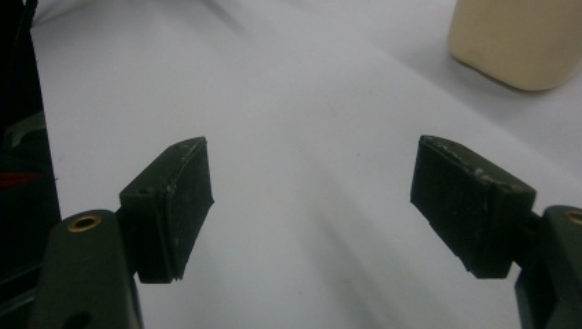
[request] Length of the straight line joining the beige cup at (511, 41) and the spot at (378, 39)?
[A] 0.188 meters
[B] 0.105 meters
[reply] [B] 0.105 meters
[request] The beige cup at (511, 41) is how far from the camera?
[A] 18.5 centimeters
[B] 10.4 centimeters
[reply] [A] 18.5 centimeters
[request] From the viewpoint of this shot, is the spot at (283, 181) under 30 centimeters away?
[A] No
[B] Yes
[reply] [B] Yes
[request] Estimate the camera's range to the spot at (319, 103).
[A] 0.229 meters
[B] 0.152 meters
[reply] [A] 0.229 meters
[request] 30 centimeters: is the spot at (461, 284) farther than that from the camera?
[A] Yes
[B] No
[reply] [B] No
